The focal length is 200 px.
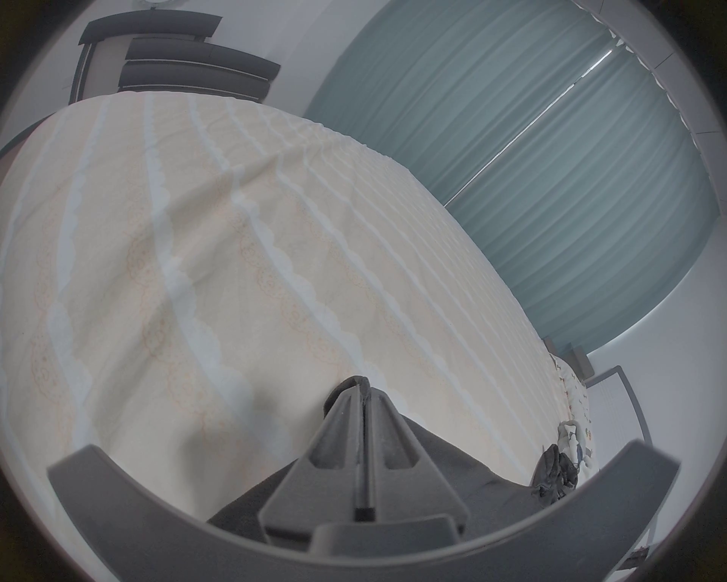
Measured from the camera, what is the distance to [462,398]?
187mm

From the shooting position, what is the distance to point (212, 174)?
0.476 feet

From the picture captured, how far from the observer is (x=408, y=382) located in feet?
0.510

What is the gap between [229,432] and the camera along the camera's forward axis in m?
0.070

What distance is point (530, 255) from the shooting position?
110.1 cm

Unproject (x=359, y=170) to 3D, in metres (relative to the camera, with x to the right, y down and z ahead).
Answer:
(-0.007, -0.282, 0.414)

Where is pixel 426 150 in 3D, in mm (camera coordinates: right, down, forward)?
(464, -1013, 1196)

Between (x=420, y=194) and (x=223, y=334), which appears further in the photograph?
(x=420, y=194)

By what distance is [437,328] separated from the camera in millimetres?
230

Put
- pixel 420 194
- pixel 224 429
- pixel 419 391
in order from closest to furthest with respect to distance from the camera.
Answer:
1. pixel 224 429
2. pixel 419 391
3. pixel 420 194

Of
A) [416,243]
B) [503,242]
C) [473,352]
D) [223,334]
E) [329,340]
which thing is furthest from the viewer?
[503,242]

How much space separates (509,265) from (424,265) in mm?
1312

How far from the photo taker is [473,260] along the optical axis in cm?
63.7

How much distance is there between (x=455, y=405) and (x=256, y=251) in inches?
9.12

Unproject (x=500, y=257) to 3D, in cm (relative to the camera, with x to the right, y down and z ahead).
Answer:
(98.3, -24.2, 121.5)

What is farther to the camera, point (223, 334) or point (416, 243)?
point (416, 243)

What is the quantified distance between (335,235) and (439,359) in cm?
17.5

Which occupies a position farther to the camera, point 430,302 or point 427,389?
point 430,302

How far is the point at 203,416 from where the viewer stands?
0.067 metres

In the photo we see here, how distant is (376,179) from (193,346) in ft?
1.630

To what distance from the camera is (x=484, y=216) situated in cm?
117.9

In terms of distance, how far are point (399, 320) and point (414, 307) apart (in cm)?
3.9

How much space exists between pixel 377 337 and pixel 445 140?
1554mm
